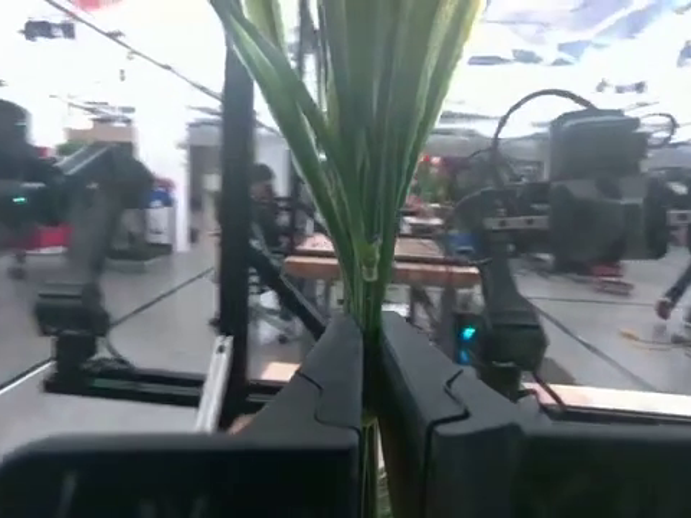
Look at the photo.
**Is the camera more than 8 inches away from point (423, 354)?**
Nope

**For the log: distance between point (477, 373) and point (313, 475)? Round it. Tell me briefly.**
Somewhere around 25 inches.

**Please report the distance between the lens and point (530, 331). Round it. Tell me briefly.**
About 23 inches from the camera.

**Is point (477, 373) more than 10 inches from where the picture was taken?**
Yep

